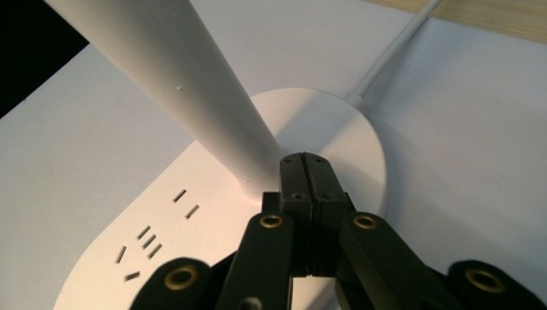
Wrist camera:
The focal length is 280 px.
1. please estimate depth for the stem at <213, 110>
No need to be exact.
Around 8 centimeters.
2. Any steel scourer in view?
No.
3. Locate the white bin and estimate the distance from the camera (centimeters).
This image doesn't seem to have a white bin in it.
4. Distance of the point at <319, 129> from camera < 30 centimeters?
Yes.
